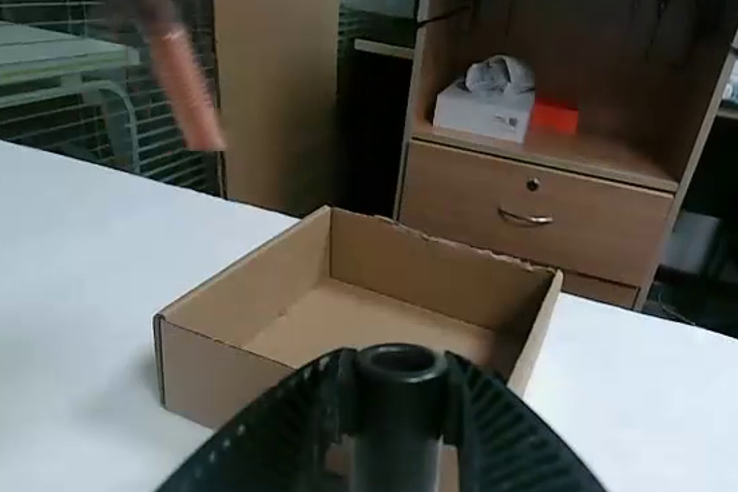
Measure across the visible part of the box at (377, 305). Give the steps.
True size ≈ 20.2 cm
Edge pixels: (154, 329), (559, 286)
Apparent size = √((559 - 154)² + (329 - 286)²) = 407 px
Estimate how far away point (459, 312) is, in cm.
37.8
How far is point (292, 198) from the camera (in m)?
1.484
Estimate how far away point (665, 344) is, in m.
0.395
